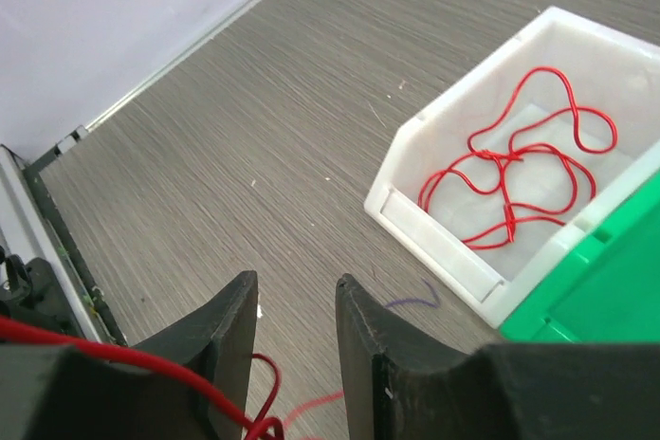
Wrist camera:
How far left or right should I steer the arm to line up with the green plastic bin at <624, 291>? Tell me briefly. -> For the green plastic bin at <624, 291>: 20.4 cm right.
Does reaching the white plastic bin at <632, 80> mean moving the hand left or right? Answer in a sentence. -> I'm going with right.
Tell me the along-axis distance from the gripper's tips to the white plastic bin at <632, 80>. Tell me briefly. -> Roughly 15.2 cm ahead of the tips.
